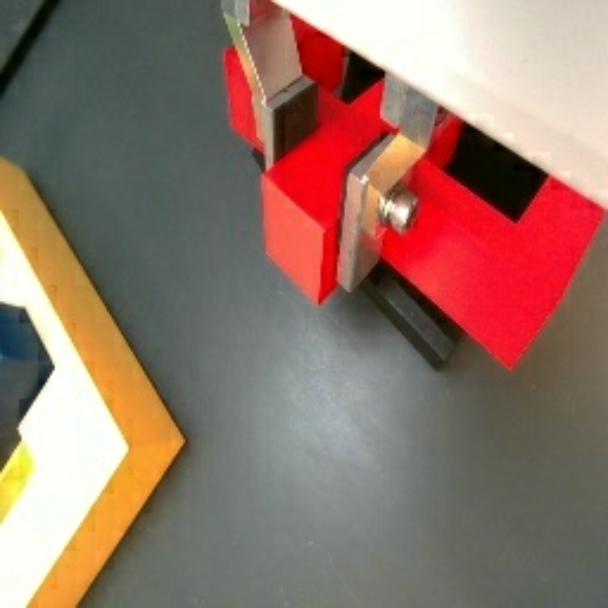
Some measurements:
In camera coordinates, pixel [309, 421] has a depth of 8 in.
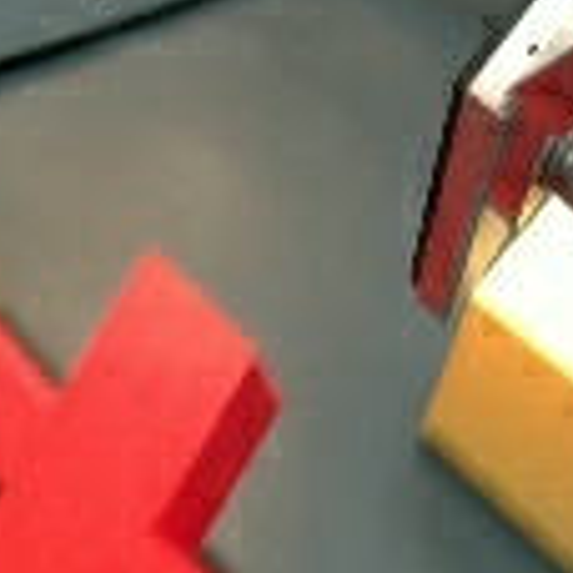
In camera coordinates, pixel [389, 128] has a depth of 17 in.
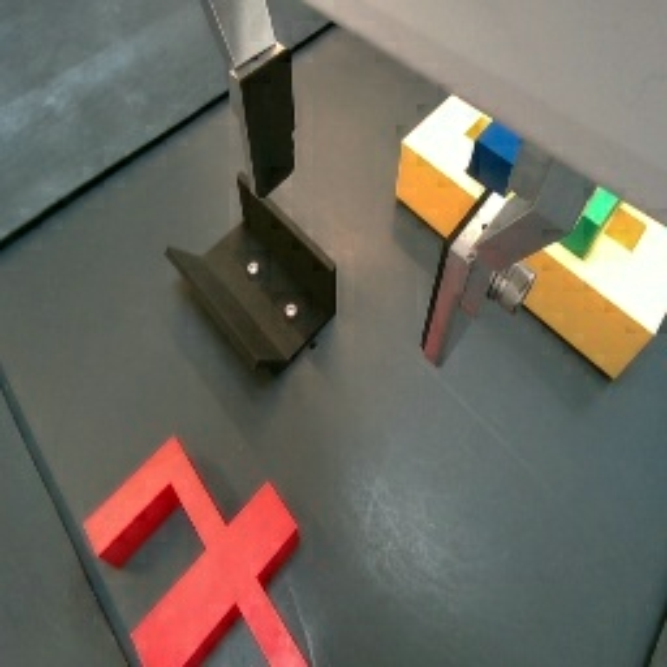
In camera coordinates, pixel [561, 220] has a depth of 4 in.
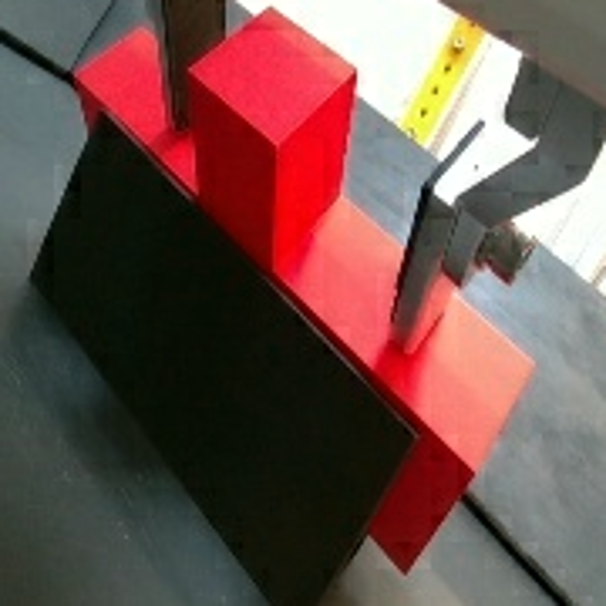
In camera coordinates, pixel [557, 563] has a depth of 13 in.
